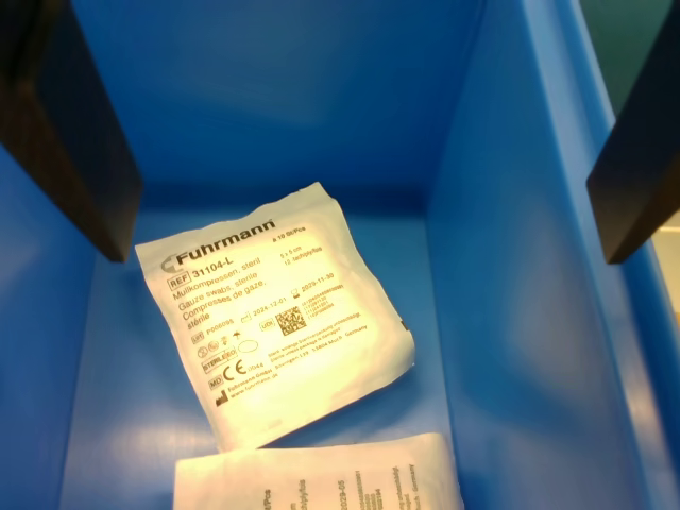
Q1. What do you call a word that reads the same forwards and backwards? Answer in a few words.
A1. A palindrome

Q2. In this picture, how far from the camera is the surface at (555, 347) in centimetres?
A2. 15.3

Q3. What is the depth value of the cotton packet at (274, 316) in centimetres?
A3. 22.3

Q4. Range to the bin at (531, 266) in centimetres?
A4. 16.5

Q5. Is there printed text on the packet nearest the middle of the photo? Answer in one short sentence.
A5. Yes, it has printed text on it.

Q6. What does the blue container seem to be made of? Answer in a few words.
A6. Smooth plastic

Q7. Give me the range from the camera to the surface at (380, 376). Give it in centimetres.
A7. 22.0

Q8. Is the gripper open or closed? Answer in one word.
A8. Open

